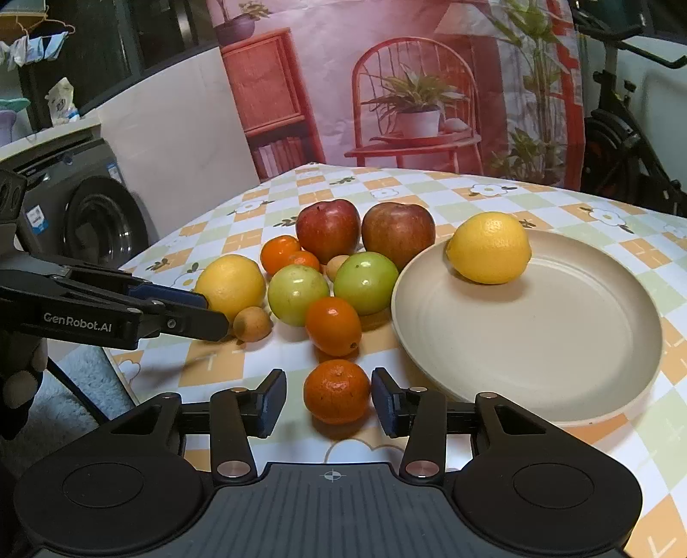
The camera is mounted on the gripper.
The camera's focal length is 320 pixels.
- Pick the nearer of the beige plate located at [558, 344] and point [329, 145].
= beige plate located at [558, 344]
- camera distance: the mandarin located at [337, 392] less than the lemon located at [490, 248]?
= Yes.
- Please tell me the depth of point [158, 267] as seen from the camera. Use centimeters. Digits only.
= 42.6
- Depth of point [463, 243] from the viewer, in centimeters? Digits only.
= 21.8
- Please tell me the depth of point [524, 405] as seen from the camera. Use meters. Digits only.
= 0.143
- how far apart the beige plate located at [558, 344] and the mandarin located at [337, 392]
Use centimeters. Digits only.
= 14.9
